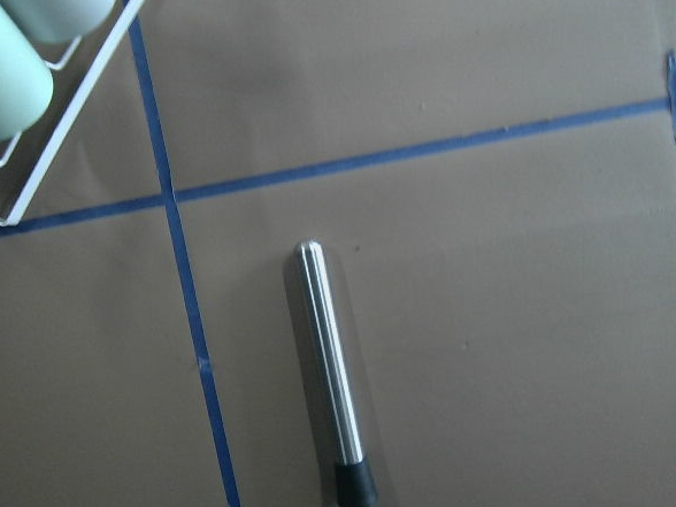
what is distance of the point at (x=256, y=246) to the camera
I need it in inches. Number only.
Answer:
16.4
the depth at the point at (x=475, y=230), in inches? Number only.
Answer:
16.5
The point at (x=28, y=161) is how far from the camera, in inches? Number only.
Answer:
15.9
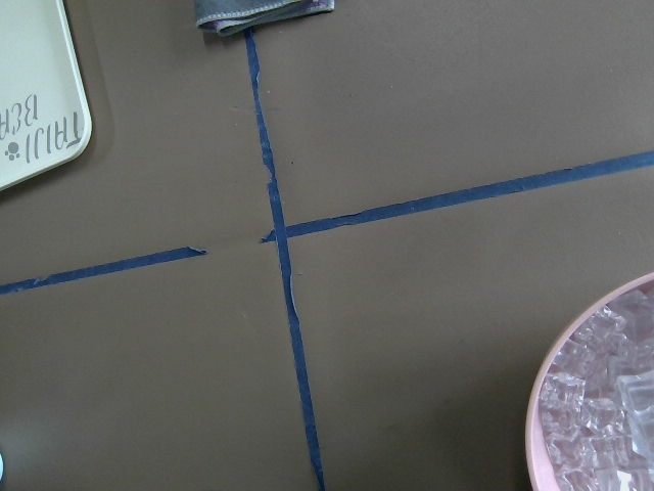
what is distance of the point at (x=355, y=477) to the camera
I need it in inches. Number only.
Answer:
15.3
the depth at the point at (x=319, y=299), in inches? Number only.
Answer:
15.7
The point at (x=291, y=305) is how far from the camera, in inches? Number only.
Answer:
16.0
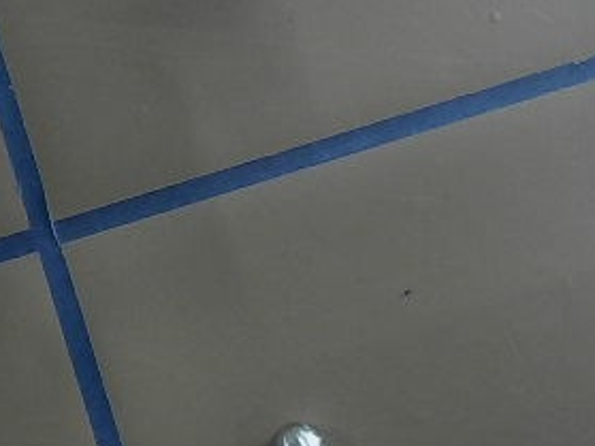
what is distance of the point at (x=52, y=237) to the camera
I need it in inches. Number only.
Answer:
16.3
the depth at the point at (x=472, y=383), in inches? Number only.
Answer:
16.3
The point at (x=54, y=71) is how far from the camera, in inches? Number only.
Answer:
16.2
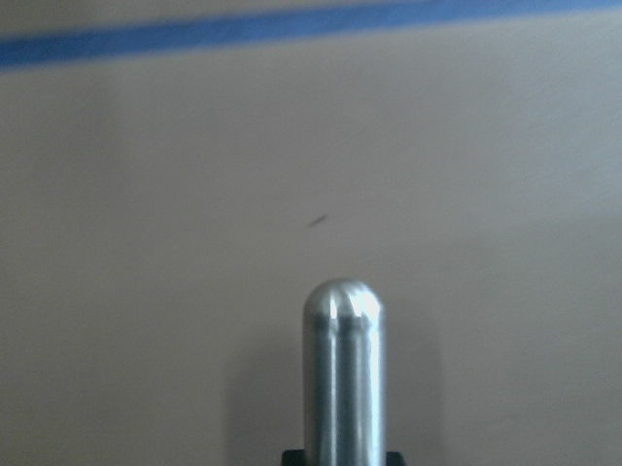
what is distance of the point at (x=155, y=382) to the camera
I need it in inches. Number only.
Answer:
6.2
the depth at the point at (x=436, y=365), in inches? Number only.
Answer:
6.8
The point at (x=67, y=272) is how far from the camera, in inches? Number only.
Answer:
6.0
